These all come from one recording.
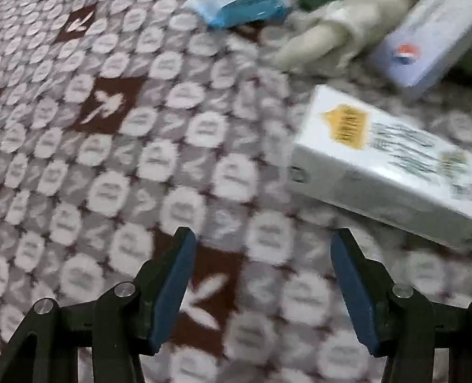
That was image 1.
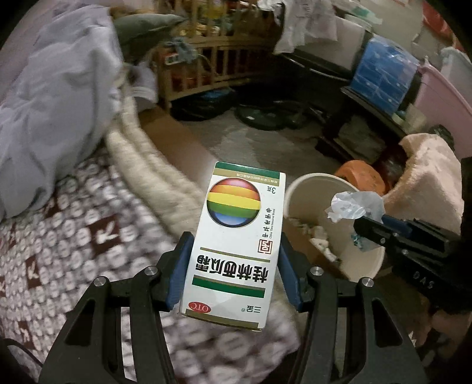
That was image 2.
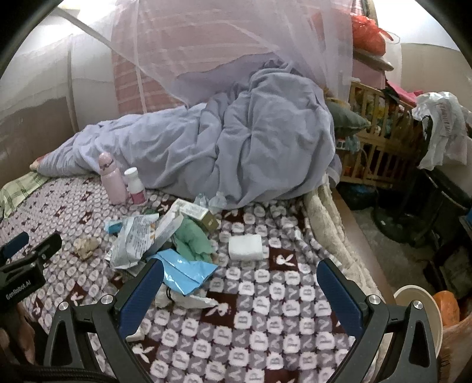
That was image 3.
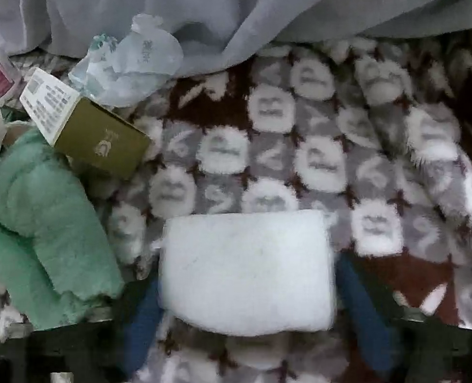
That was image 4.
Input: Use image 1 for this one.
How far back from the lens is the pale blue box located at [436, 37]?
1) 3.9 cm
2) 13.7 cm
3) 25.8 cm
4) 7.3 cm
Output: 2
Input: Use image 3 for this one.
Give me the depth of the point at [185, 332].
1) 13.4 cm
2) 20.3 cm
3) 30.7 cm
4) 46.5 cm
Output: 2
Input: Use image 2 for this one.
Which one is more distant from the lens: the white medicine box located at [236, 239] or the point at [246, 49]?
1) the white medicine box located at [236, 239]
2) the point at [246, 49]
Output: 2
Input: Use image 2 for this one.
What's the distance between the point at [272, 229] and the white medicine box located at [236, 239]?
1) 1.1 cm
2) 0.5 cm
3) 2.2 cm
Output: 3
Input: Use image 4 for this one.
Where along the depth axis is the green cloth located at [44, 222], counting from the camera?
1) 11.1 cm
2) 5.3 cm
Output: 1
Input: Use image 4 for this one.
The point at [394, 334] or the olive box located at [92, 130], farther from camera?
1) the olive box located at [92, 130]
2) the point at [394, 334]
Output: 1
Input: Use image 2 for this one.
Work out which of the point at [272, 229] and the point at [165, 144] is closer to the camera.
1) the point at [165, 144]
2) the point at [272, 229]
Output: 2
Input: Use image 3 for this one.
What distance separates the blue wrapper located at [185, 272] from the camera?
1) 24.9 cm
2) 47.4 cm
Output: 1
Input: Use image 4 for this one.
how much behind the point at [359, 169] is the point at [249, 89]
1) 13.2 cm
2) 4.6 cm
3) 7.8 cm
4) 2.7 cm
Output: 4
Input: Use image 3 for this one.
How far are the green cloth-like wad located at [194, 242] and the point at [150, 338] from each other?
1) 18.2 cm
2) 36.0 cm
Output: 1
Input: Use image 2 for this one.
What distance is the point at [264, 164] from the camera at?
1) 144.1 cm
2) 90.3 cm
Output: 2
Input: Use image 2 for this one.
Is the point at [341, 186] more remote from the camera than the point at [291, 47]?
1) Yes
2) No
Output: 2
